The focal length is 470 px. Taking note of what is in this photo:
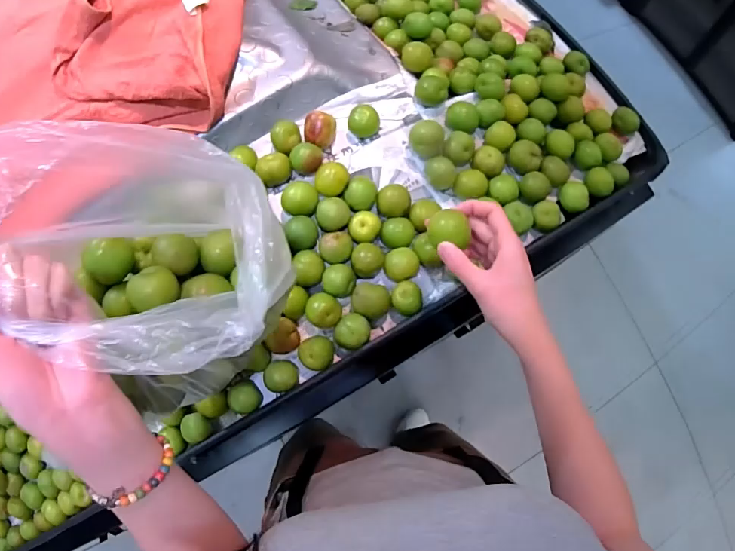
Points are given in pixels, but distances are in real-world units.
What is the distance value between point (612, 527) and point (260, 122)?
547mm

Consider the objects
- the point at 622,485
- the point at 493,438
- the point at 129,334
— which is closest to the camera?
the point at 129,334

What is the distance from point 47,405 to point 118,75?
395 mm

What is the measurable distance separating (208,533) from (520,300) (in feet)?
0.98

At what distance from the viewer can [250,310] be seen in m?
0.25

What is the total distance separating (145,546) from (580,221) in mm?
529

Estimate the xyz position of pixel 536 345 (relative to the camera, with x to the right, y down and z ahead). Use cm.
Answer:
(13.9, 5.6, 36.2)

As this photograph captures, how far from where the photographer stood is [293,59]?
0.50 m

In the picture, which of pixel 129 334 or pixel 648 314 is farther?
pixel 648 314

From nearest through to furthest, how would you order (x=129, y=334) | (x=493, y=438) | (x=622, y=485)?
(x=129, y=334) → (x=622, y=485) → (x=493, y=438)

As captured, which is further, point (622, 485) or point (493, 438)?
point (493, 438)

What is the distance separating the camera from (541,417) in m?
0.37

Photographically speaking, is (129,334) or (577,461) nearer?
(129,334)

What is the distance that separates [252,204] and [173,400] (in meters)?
0.15

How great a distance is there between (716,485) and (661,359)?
566 mm

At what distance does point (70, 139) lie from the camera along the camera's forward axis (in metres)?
0.20

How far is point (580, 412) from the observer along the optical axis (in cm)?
35.5

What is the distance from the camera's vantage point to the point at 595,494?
0.33 meters

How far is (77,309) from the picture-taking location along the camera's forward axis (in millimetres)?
206

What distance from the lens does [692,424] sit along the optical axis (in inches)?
51.60

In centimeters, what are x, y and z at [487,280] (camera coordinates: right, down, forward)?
(9.8, 0.3, 37.1)

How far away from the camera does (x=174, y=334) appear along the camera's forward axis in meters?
0.23

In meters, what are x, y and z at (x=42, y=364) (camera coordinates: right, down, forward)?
(-0.161, 0.039, 0.186)
